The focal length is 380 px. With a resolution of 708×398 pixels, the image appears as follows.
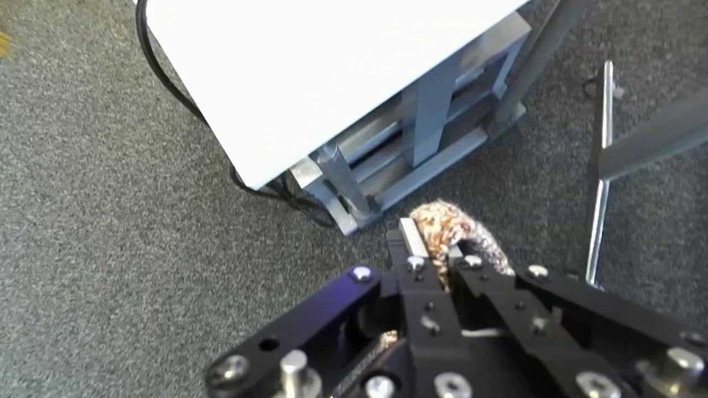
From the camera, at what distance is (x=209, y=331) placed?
113.8 centimetres

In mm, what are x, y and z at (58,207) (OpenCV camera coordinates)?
(-988, 29, 1292)

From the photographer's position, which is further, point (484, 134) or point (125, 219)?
point (125, 219)

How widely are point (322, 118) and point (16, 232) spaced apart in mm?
1450

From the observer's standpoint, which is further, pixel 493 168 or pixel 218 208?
pixel 218 208

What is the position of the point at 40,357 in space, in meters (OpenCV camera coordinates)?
(-0.978, 0.508, 1.205)

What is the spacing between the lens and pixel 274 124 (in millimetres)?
393

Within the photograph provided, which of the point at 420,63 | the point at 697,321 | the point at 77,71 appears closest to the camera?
the point at 420,63

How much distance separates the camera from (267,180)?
0.39 meters

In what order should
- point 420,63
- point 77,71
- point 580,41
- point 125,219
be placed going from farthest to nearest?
1. point 77,71
2. point 125,219
3. point 580,41
4. point 420,63

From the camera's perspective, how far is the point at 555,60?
1130mm

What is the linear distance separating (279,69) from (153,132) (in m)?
1.06

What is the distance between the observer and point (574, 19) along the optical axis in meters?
0.59

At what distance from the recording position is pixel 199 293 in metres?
1.16

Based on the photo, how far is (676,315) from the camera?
96.9 cm

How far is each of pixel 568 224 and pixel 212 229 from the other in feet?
3.43

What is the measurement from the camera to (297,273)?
44.45 inches

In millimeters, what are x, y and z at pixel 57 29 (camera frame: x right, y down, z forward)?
(-1085, -632, 1417)

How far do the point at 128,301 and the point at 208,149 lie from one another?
1.779 feet

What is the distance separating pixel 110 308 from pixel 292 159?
1.14 m

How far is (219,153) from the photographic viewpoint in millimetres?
1236

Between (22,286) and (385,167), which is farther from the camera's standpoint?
(22,286)

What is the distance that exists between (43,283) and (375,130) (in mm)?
1210
